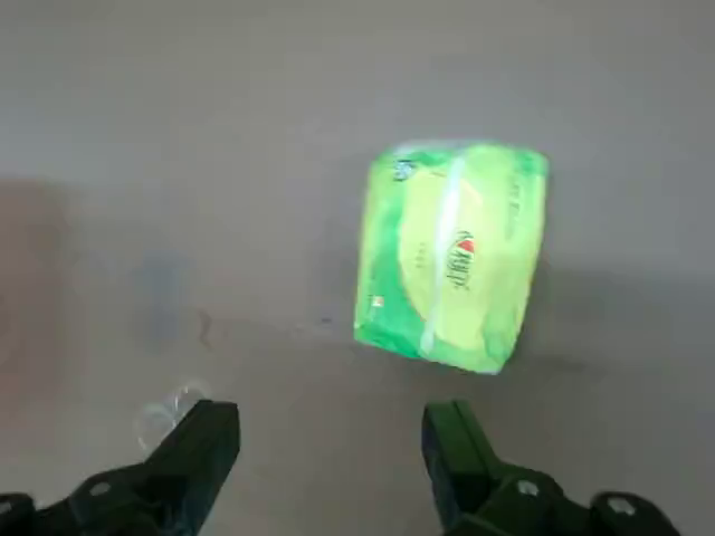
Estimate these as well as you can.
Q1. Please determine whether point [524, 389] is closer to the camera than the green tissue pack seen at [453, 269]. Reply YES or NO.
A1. NO

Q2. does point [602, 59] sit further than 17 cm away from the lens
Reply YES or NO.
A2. YES

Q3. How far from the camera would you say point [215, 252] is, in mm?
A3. 357 mm

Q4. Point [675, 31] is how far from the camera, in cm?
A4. 26.5 cm

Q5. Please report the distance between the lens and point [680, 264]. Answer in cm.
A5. 27.6 cm

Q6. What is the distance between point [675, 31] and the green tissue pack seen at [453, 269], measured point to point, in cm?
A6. 20.4 cm

